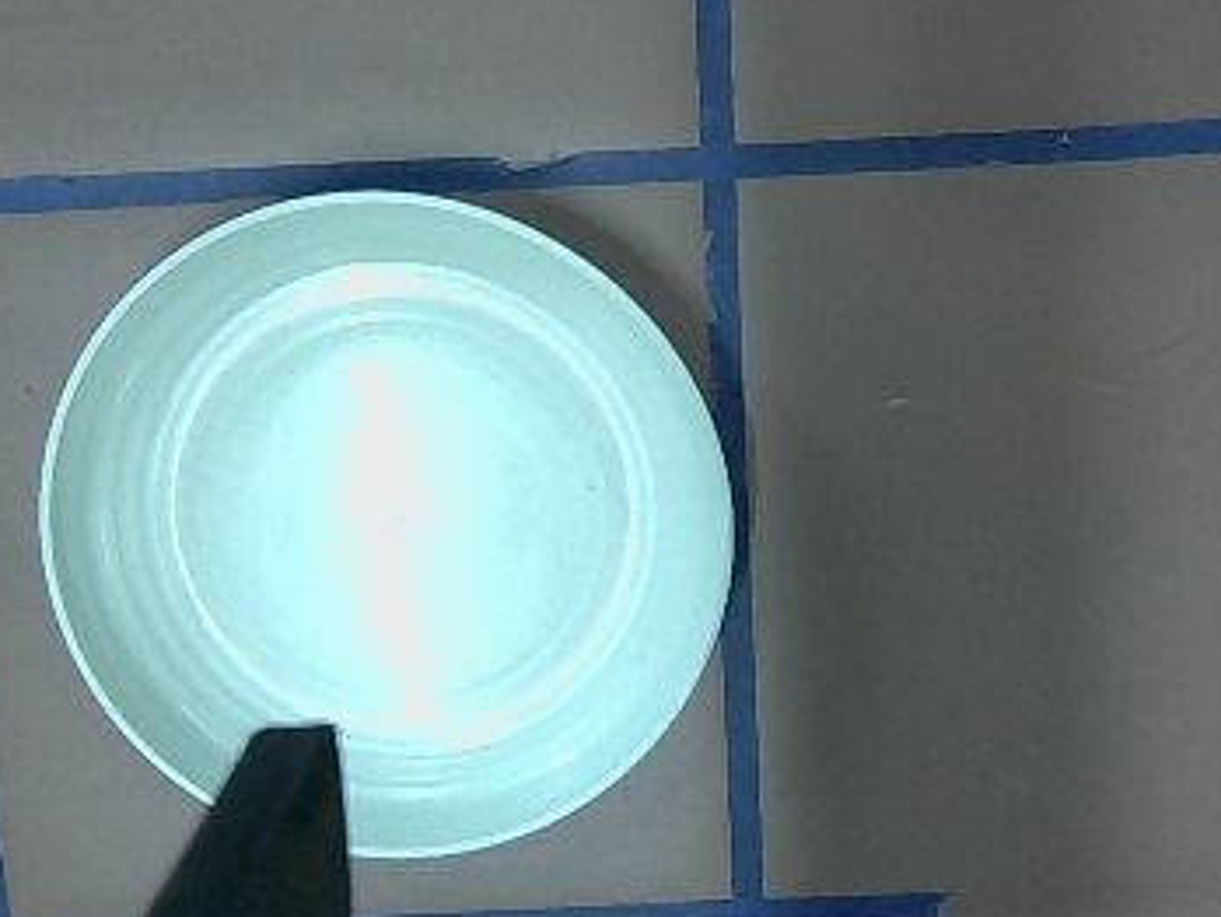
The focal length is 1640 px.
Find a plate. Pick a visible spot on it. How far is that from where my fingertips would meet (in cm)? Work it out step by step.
Where the fingertips would meet: at (831, 766), depth ≈ 15.9 cm
Plate: at (386, 481), depth ≈ 48.4 cm
Forward = object depth - fingertip depth = 48.4 - 15.9 = 32.5 cm
Right of the fingertips ≈ -10.8 cm
Down from the fingertips ≈ -0.5 cm
Distance = sqrt(forward^2 + right^2 + down^2) = sqrt(32.5^2 + (-10.8)^2 + (-0.5)^2) = 34.3 cm
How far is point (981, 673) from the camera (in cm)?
50.3
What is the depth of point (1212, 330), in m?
0.483
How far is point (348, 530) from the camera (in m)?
0.487
